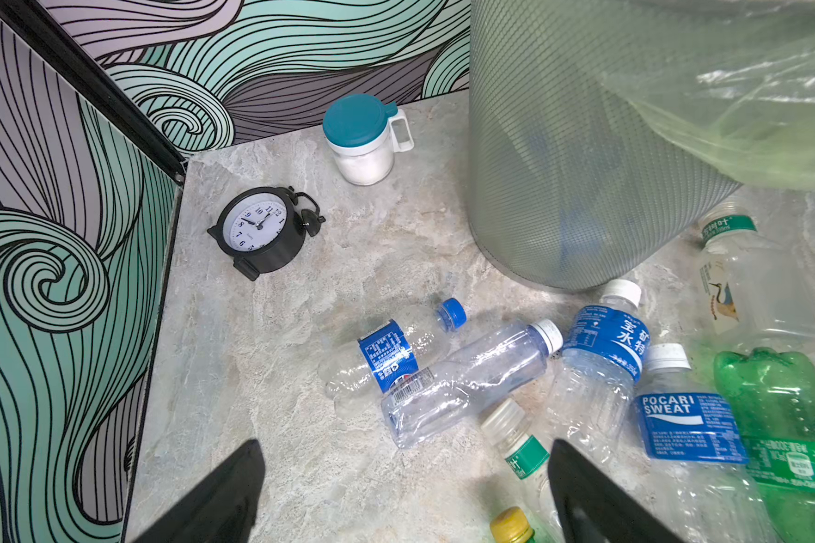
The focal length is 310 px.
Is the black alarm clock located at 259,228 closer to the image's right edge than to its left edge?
no
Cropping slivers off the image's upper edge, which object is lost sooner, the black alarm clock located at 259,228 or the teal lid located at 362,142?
the teal lid
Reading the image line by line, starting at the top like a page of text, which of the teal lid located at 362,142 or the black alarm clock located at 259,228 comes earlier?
the teal lid
